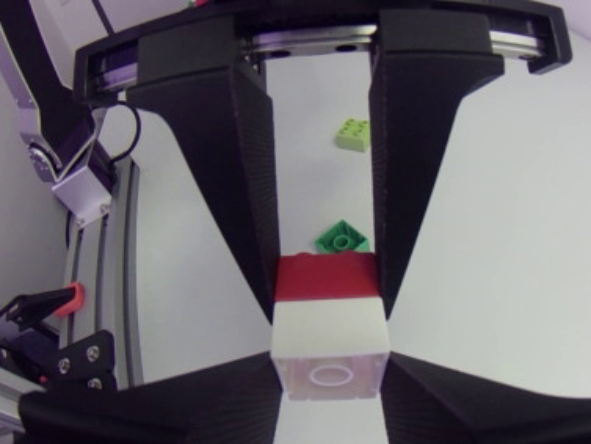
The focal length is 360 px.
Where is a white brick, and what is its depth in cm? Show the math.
Pixel: (329, 353)
Opposite edges: (271, 351), (389, 346)
Size in pixels = sqrt((389 - 271)^2 + (351 - 346)^2) = 118 px
Physical size ≈ 3.4 cm
Depth = focal length * physical size / size in pixels = 360 * 3.4 / 118 = 10.4 cm
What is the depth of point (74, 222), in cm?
34.6
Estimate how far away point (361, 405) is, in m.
0.23
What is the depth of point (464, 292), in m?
0.27
